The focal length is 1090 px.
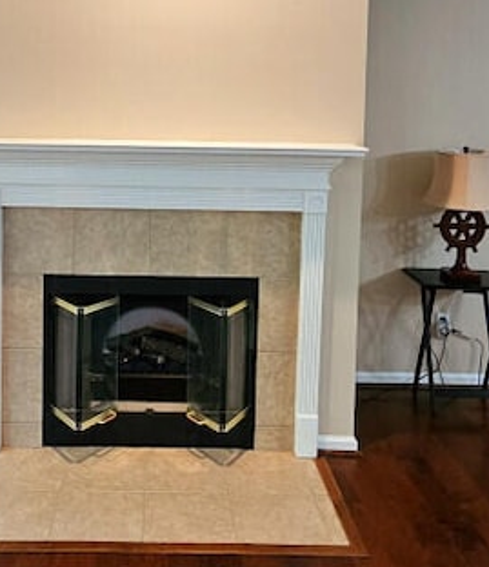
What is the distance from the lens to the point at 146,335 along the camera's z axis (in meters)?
4.56

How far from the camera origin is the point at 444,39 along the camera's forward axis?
5.52 metres

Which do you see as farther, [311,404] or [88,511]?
[311,404]

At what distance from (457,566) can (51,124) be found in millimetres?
2286

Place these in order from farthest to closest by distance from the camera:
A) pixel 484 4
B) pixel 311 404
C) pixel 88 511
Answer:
pixel 484 4 → pixel 311 404 → pixel 88 511

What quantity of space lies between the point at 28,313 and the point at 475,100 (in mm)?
2561

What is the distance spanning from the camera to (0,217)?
4.36 m

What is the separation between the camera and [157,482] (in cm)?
411

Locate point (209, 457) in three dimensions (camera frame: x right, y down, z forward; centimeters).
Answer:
(-14, 71, 445)

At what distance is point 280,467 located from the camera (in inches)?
172

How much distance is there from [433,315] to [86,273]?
6.56ft

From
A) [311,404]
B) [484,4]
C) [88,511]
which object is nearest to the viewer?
[88,511]

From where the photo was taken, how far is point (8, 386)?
448 centimetres

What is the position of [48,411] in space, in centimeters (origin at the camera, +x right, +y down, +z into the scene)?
(-82, 54, 450)

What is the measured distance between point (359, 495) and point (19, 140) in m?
1.91

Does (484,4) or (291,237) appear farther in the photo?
(484,4)

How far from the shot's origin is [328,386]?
4.61 meters

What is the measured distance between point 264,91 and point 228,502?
1.65 m

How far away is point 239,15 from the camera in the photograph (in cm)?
437

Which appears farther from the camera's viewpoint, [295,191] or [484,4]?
[484,4]

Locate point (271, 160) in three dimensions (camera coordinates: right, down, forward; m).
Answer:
(0.11, -0.49, 4.33)

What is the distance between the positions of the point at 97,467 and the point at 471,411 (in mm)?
1975

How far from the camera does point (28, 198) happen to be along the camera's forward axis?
4346mm
